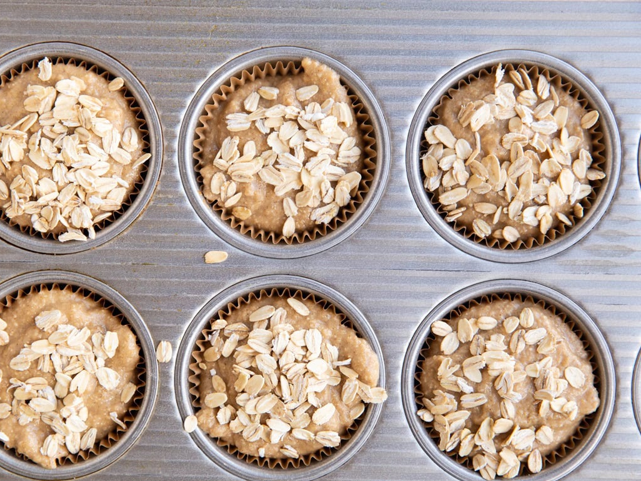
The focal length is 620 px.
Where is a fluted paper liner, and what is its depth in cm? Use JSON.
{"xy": [595, 156], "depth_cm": 22.3}
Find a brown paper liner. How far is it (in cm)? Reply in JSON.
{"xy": [575, 330], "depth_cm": 22.4}
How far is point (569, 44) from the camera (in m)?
0.22
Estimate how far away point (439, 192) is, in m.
0.22
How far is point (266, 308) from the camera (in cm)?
21.6
